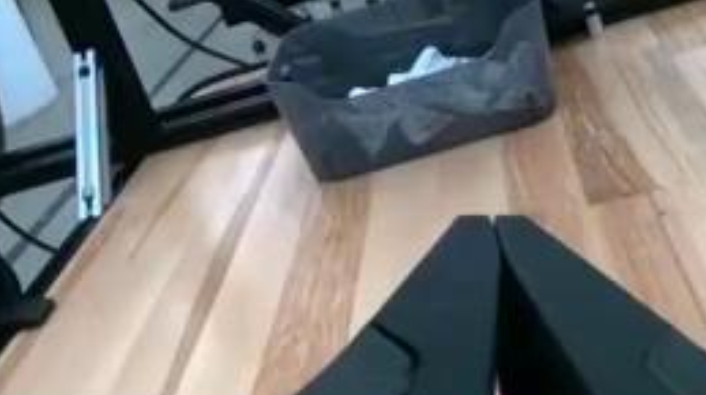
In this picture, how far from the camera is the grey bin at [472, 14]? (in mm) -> 697 millimeters
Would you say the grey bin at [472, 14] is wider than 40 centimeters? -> nope
